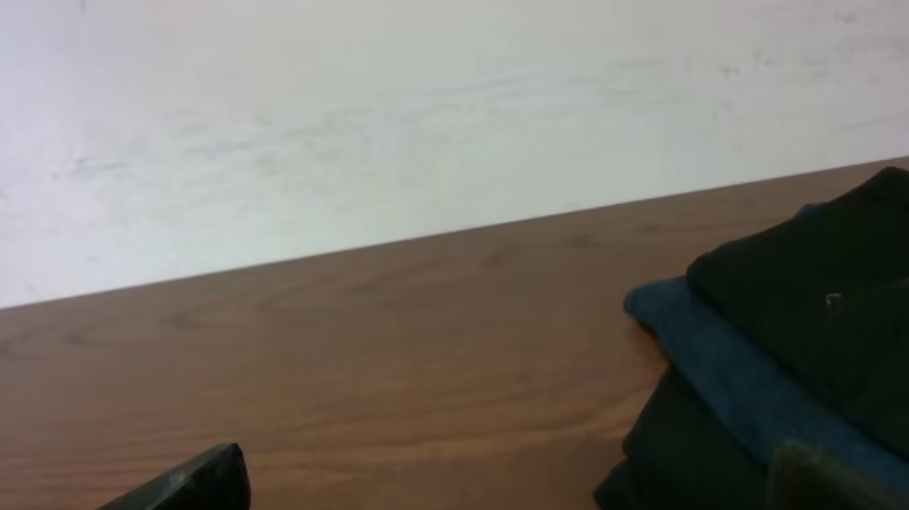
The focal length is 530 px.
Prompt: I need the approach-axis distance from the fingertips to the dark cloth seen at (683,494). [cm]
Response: about 12.6 cm

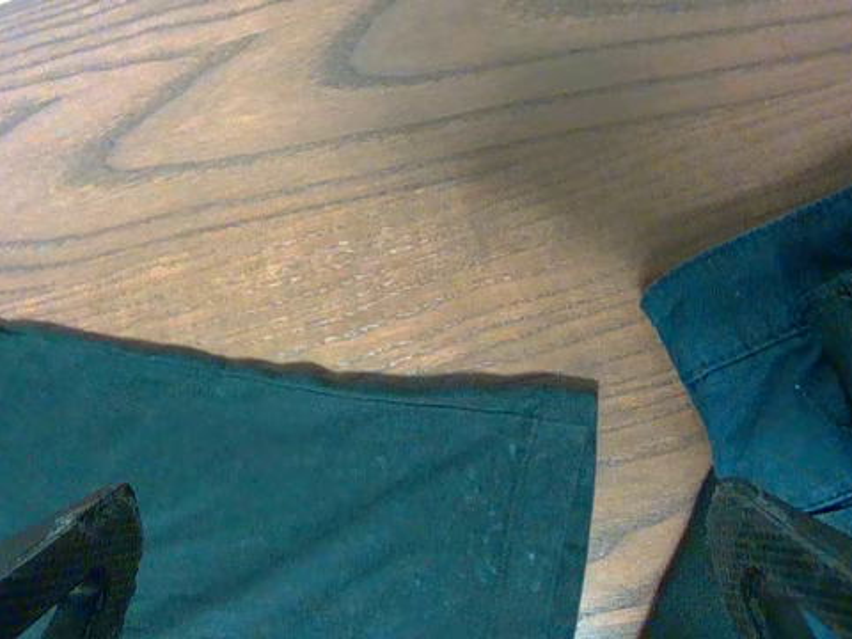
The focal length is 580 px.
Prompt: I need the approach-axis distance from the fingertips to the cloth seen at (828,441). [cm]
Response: about 8.0 cm

